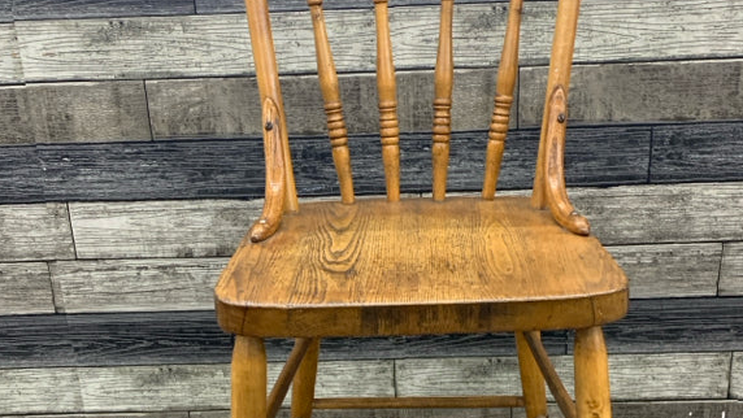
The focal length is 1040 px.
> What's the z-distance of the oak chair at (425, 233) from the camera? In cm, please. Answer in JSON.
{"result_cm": 112.9}
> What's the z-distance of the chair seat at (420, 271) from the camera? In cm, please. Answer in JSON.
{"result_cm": 101.8}
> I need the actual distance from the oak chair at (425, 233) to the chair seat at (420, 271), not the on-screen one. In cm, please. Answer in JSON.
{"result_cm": 12.2}
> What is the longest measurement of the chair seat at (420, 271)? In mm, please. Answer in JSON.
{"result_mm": 389}
